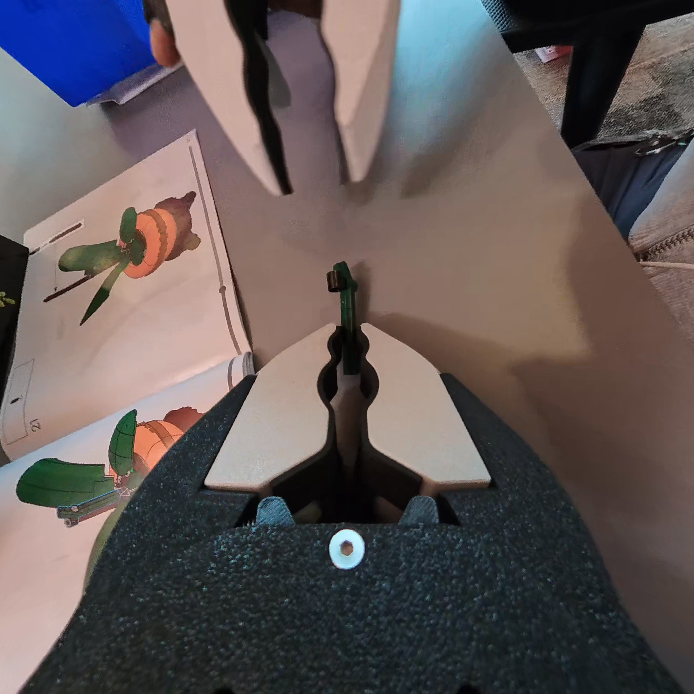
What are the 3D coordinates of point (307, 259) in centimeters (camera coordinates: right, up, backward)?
(-2.3, 5.1, -16.9)

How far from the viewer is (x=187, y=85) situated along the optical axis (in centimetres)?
24.8

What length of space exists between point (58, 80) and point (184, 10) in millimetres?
254

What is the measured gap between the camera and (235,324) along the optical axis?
0.550 ft

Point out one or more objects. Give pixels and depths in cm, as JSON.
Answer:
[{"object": "open booklet", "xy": [124, 360], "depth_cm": 18.3}, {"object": "blue box", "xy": [71, 45], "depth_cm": 22.1}, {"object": "desk", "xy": [469, 262], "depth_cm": 14.4}, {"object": "thin green stem", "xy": [348, 319], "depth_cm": 14.0}]

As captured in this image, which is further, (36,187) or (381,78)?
(36,187)

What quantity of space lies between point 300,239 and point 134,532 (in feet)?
0.511

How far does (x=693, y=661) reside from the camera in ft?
0.297

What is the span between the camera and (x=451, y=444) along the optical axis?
0.072m

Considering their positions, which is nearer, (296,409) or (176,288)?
(296,409)

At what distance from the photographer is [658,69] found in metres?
0.868

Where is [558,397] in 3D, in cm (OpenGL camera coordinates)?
(8.7, -2.1, -11.9)

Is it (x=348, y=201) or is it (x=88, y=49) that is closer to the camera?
(x=348, y=201)

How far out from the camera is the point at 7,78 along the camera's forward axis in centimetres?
34.9

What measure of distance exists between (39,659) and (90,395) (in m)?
0.131

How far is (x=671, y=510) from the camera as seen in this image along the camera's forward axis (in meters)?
0.101

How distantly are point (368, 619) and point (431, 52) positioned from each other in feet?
0.902

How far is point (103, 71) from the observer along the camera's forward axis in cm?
23.9
